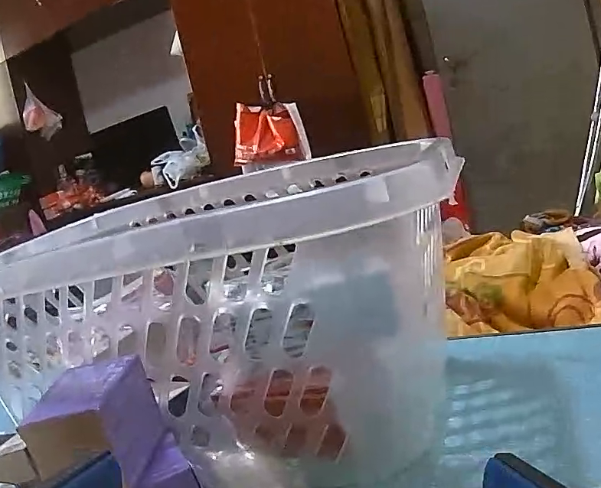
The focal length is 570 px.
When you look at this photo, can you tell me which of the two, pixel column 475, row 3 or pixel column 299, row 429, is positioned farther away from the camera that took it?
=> Pixel column 475, row 3.
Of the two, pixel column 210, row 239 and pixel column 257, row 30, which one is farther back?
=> Pixel column 257, row 30.
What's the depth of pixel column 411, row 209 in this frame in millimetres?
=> About 190 millimetres.
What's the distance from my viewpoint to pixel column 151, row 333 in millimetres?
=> About 229 millimetres.
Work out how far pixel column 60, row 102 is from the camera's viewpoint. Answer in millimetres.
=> About 3282 millimetres.
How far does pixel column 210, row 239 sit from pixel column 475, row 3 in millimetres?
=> About 2632 millimetres.
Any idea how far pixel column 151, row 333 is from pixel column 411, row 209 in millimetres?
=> About 116 millimetres.
